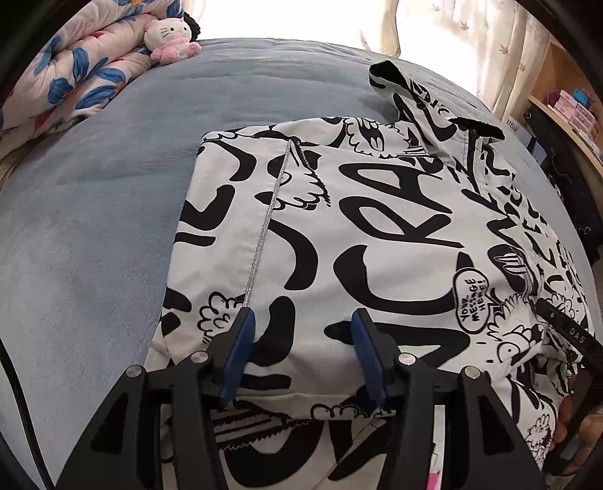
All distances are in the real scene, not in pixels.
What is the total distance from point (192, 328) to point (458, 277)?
0.183 meters

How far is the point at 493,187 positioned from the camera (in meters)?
0.255

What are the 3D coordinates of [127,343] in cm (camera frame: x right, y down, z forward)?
(-11.4, 5.9, 11.3)

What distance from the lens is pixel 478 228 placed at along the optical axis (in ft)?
0.590

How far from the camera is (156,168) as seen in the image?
0.673 ft

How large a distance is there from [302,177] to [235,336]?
0.458 feet

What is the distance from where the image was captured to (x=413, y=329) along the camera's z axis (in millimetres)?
124

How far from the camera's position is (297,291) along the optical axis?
0.131 meters

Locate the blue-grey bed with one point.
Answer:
(94, 226)

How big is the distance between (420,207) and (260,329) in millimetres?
169

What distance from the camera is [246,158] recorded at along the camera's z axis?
0.191 meters

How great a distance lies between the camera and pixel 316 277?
137mm

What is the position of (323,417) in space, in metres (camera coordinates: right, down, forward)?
(0.012, 0.086, 0.100)

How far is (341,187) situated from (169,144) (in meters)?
0.219

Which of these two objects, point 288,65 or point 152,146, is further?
point 288,65

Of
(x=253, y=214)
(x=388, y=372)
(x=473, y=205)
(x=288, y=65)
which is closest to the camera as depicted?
(x=388, y=372)

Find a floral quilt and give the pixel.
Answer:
(67, 75)

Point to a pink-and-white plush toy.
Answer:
[169,37]

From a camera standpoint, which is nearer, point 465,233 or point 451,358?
point 451,358

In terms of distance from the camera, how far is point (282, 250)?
143 millimetres

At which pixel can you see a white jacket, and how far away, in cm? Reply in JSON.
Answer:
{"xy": [377, 226], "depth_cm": 16.7}
